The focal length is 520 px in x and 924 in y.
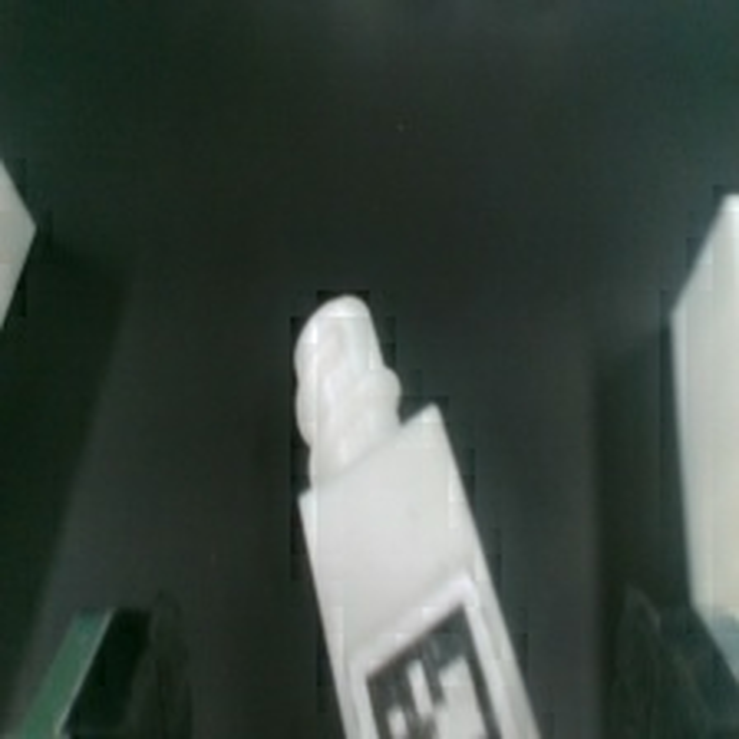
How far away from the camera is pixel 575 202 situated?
0.511 ft

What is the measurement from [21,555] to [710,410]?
0.17 m

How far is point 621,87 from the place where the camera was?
0.551ft

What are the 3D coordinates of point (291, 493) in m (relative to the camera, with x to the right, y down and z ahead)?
(-0.021, 0.019, 0.133)

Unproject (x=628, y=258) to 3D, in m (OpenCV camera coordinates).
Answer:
(0.073, -0.017, 0.150)

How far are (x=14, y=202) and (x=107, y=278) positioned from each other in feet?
0.10

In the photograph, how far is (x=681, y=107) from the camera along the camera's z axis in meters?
0.17

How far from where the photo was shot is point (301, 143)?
166mm

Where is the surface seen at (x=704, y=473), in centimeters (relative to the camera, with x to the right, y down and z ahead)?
(7.8, 1.5, 12.4)

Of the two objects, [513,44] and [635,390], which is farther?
[513,44]

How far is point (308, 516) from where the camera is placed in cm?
9.9

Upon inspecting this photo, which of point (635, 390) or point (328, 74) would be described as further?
point (328, 74)

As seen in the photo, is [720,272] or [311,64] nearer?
[720,272]

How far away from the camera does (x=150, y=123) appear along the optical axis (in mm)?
171

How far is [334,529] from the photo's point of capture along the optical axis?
0.321 feet

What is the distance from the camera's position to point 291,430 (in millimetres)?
138

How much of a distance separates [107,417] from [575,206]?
0.450 ft

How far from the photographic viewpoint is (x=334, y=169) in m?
0.16

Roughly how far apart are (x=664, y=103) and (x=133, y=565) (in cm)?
17.2

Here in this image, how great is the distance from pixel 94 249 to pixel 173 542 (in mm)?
62

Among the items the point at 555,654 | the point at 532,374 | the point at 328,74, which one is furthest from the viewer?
the point at 328,74

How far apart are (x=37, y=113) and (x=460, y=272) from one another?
142 mm

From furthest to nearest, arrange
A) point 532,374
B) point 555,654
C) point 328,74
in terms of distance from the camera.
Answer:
point 328,74, point 532,374, point 555,654
